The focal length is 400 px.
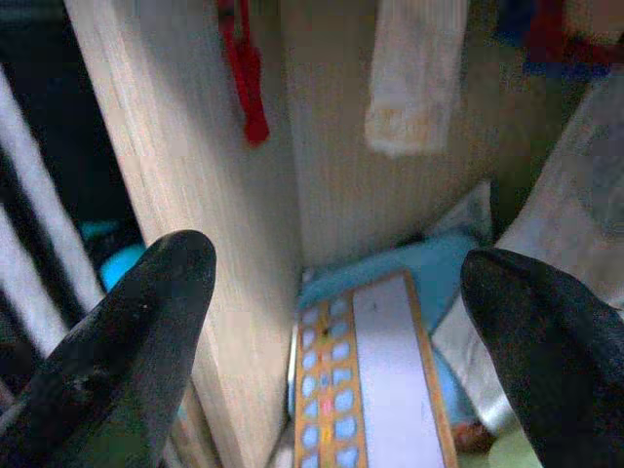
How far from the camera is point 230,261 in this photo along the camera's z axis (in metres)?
0.360

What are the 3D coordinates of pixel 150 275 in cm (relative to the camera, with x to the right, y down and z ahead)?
(-3.1, 0.8, 7.5)

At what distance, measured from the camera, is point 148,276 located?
74 millimetres

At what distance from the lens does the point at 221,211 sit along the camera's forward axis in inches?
13.61

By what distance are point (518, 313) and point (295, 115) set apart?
538 mm

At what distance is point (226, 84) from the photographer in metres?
0.347

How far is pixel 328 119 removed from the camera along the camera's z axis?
574 mm

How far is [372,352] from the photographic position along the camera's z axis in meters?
0.514

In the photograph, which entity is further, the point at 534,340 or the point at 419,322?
the point at 419,322

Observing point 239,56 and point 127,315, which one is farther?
point 239,56

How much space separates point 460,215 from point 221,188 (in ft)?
1.306

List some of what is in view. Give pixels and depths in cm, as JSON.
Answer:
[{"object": "wooden side partition", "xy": [195, 147], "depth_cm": 30.0}]

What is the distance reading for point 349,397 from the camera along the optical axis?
1.601ft

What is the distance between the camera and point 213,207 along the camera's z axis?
329mm

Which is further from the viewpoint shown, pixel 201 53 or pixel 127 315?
pixel 201 53

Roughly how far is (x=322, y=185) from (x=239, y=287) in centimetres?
29.1

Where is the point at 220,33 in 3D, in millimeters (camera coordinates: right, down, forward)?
(-77, -164, 322)

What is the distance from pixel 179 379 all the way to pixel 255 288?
0.356 metres
